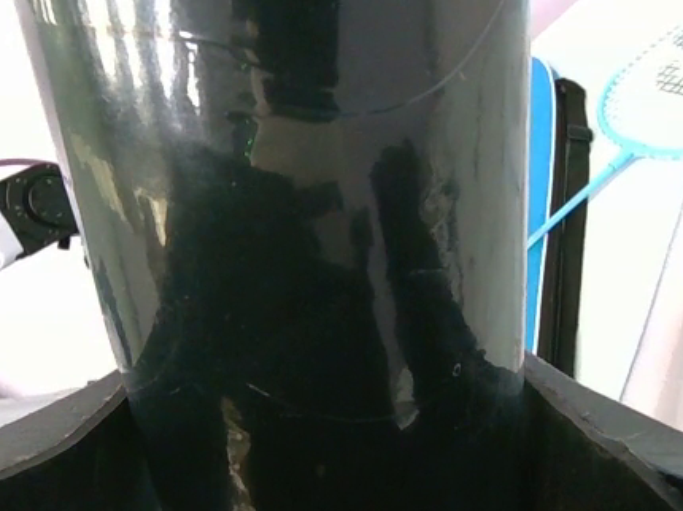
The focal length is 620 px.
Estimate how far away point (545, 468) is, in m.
0.103
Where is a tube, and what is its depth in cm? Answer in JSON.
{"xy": [281, 75], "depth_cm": 6.2}
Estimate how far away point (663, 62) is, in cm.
58.5
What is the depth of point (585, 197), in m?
0.539
